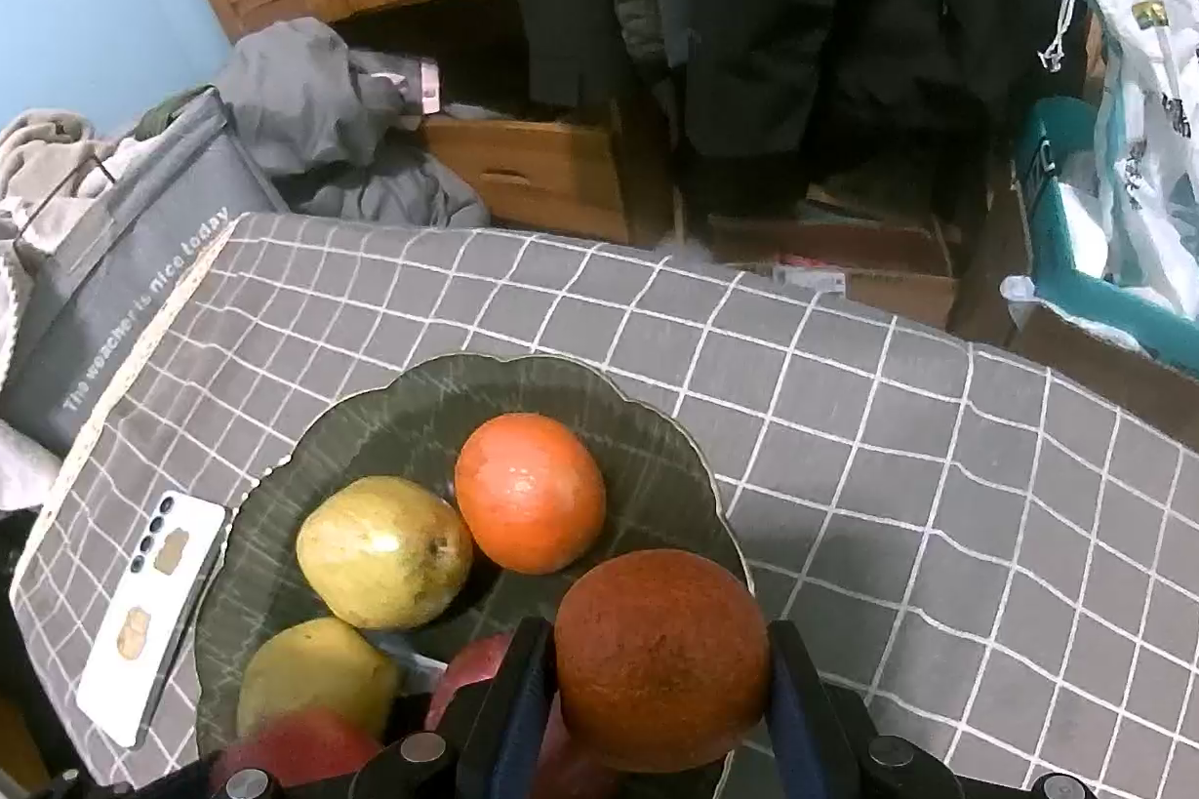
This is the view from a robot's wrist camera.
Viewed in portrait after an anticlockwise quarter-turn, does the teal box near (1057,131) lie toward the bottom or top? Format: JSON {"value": "top"}
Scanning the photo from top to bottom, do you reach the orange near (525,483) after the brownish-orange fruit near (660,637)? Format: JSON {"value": "no"}
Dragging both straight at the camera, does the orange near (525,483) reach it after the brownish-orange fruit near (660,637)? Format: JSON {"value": "yes"}
